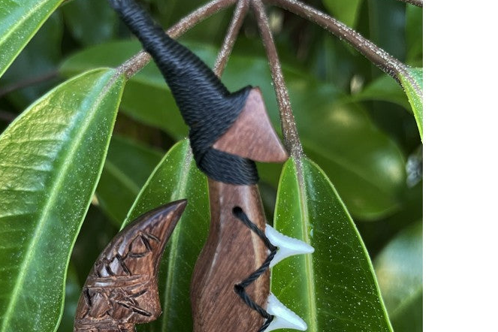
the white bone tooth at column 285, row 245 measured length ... 1.1 cm
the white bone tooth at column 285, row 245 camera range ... 19.1 cm
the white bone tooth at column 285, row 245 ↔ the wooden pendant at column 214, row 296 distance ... 1.8 cm
